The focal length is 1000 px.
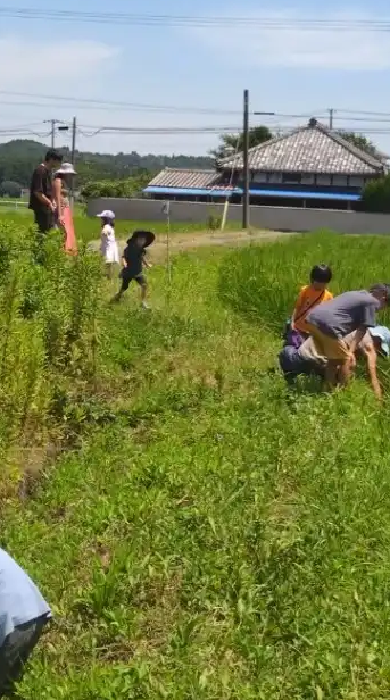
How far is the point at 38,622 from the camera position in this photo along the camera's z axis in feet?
12.1

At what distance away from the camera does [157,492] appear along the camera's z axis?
5407 mm

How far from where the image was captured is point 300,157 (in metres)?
56.5

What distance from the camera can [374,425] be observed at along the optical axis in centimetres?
684

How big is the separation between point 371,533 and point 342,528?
146mm

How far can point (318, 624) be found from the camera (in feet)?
13.4

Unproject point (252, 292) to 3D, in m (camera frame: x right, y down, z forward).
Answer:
(0.76, -0.76, 13.20)

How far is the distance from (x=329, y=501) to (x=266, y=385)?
8.74 feet

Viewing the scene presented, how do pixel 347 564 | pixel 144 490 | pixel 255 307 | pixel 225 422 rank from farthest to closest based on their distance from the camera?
pixel 255 307 → pixel 225 422 → pixel 144 490 → pixel 347 564

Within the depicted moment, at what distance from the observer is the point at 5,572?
362 cm

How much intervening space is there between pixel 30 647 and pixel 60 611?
0.56 meters

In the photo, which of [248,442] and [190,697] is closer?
[190,697]

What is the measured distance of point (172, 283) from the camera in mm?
13993

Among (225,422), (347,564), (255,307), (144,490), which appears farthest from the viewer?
(255,307)

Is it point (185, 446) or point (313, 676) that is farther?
point (185, 446)

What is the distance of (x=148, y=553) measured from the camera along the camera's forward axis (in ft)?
15.3

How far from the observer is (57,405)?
24.9 ft

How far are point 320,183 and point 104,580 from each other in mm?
52450

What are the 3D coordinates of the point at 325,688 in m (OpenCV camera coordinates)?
(0.45, 1.18, 3.70)

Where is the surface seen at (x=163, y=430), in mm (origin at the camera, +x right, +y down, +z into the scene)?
(-222, 541, 6930)

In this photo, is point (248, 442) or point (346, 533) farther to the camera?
point (248, 442)

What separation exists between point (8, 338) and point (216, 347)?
3342 millimetres

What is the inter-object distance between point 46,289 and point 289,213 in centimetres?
3788
